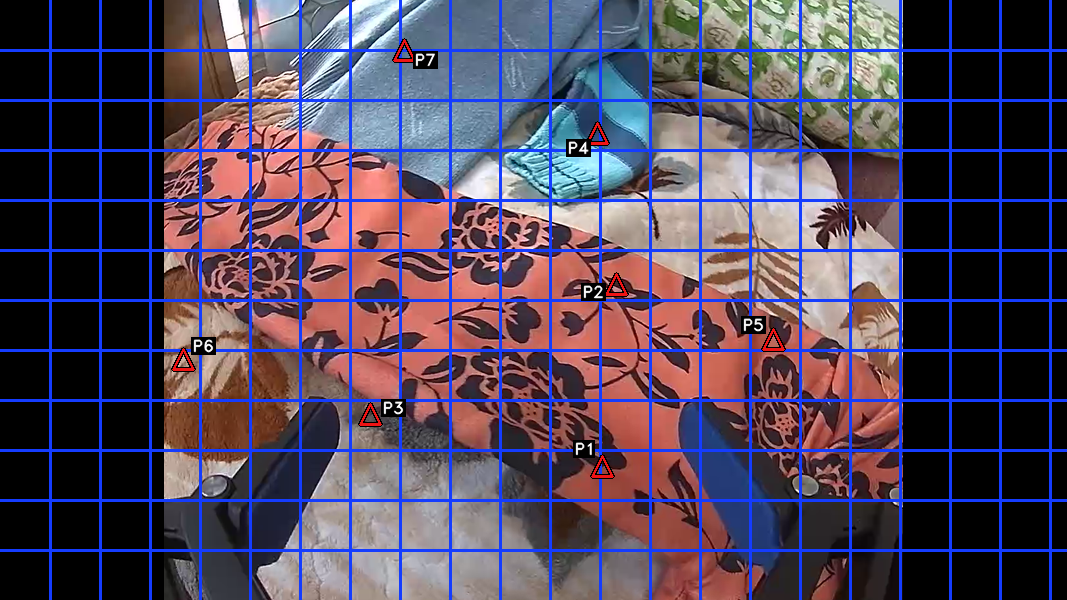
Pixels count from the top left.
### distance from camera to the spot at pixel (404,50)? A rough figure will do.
Roughly 10 inches

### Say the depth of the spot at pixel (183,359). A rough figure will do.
Roughly 6 inches

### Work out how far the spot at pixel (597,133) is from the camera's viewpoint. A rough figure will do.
Roughly 12 inches

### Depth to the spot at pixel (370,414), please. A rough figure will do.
Roughly 6 inches

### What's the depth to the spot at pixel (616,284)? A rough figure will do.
Roughly 9 inches

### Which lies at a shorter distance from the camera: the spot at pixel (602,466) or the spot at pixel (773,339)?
The spot at pixel (602,466)

